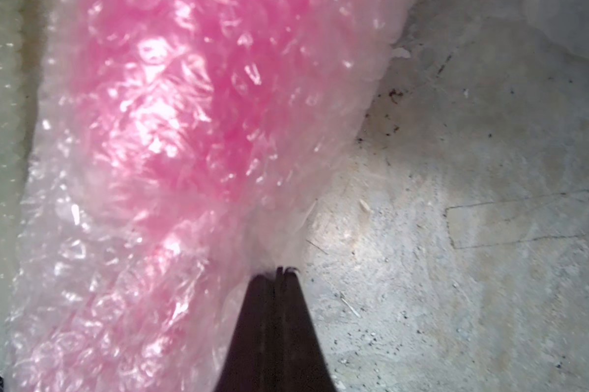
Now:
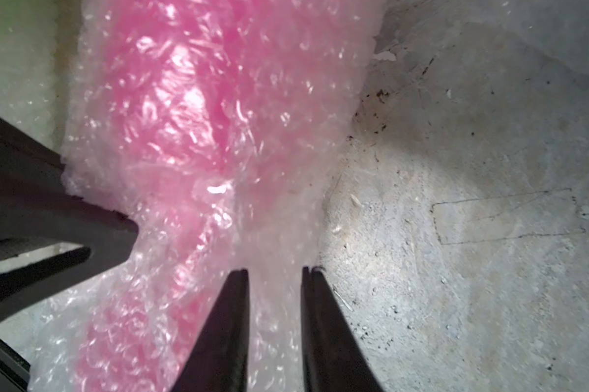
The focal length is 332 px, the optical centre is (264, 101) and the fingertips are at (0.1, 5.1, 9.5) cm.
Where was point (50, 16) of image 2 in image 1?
[13, 7]
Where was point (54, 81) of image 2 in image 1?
[22, 83]
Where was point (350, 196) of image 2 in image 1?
[359, 202]
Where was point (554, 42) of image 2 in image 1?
[580, 40]
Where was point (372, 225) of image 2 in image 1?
[382, 230]
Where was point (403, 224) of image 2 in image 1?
[415, 229]
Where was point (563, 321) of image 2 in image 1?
[575, 321]
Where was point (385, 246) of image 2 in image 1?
[396, 251]
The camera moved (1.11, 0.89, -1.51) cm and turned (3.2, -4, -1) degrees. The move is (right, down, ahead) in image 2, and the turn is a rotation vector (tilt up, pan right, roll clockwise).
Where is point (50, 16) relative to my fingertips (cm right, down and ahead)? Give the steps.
Same point in image 1: (13, 7)
Lens distortion: small, but non-square pixels can throw off triangulation
Depth ≈ 19.0 cm
Right of the camera ≈ -12.3 cm
Down from the camera ≈ -4.5 cm
From the fingertips = (right, down, depth) - fingertips = (-12.3, -4.5, 19.0) - (0.1, 5.1, 9.5) = (-12.4, -9.6, 9.5) cm
Between the fingers? no
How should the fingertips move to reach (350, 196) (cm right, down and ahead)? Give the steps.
Same point in image 1: (359, 202)
Lens distortion: small
Without the rotation = (359, 202) rotated by (-3.2, 4, 1) degrees = (385, 227)
Shift in x = 385 - 350 = 35 px
Pixels from centre = 385 - 264 = 121 px
Depth = (focal length · move right - pixels from centre · move ahead) / shift = (332 · 1.11 - 121 · (-1.51)) / 35 = (368.52 - (-182.71)) / 35 = 551.23 / 35 = 15.7 cm
Right of the camera ≈ 4.1 cm
Down from the camera ≈ 4.2 cm
From the fingertips = (right, down, depth) - fingertips = (4.1, 4.2, 15.7) - (0.1, 5.1, 9.5) = (4.0, -0.9, 6.2) cm
Between the fingers? no
